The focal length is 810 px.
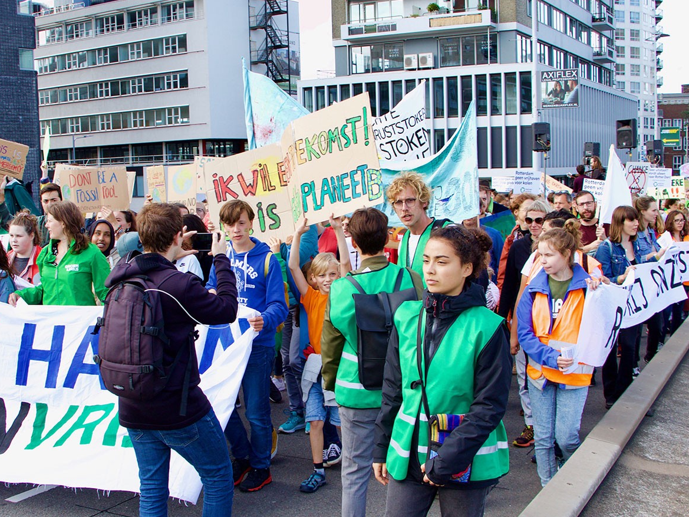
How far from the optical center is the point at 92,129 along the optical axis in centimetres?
7626

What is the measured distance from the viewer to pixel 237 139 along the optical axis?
70738mm

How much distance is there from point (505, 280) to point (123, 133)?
233ft

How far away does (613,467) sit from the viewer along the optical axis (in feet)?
17.0

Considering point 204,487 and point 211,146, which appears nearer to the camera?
point 204,487

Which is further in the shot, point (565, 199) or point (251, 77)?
point (565, 199)

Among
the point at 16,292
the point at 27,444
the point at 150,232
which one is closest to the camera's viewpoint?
the point at 150,232

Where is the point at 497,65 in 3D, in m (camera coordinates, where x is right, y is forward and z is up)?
(10.18, 55.47, 12.92)

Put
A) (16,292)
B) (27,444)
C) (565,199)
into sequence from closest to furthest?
(27,444)
(16,292)
(565,199)

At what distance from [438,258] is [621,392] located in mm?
4530

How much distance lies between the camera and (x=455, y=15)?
5586 cm

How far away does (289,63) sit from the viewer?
72021mm

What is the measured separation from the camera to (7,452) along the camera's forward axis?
5.04m

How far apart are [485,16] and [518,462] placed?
5265 centimetres

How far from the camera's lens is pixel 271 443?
538 centimetres

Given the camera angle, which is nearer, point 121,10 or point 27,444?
point 27,444

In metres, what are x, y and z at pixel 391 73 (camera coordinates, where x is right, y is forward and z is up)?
(3.28, 57.82, 13.04)

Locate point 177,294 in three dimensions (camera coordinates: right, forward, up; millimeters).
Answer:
(-751, 3586, -161)

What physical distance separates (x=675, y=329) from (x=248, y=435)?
6.69m

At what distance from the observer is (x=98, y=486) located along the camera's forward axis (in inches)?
185

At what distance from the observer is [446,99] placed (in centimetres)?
5725

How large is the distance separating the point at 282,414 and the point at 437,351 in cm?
442

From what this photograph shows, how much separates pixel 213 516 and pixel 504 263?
16.0ft
